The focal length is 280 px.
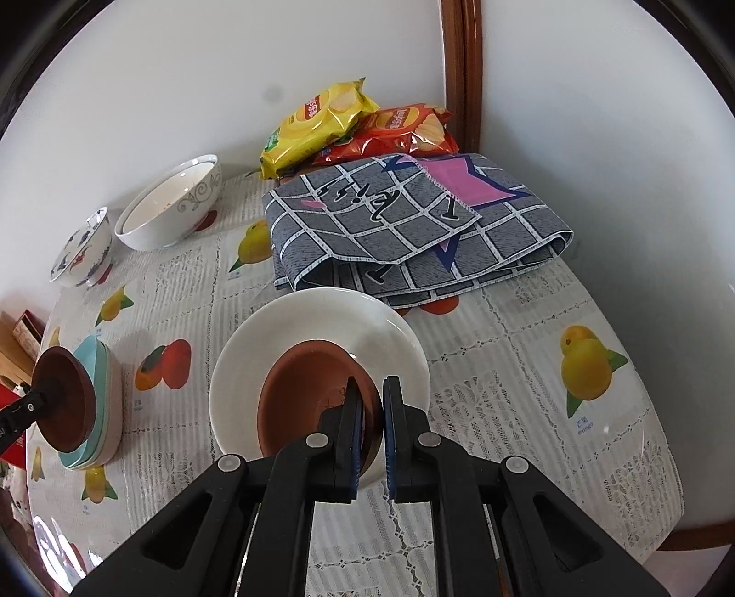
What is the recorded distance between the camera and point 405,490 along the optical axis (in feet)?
0.212

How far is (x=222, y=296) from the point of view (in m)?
0.256

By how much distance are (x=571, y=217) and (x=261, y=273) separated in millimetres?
421

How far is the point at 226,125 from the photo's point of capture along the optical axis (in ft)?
1.176

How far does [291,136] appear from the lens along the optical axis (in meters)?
0.313

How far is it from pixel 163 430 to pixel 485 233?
334mm

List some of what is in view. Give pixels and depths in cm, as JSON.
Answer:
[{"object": "white bowl", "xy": [322, 322], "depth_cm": 17.3}]

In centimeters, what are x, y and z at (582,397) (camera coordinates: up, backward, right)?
(-6.4, -16.5, 15.9)

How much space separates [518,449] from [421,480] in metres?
0.130

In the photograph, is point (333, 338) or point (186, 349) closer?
point (333, 338)

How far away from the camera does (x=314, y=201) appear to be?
26.3 centimetres

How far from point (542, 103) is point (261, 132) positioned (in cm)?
45.8

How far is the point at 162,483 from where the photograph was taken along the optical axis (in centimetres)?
15.4

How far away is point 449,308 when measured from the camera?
0.222 m

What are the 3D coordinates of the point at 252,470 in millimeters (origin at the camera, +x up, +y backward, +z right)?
(-45, -67, -35)

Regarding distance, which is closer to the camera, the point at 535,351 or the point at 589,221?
the point at 535,351

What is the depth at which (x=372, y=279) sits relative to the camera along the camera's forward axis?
0.217m
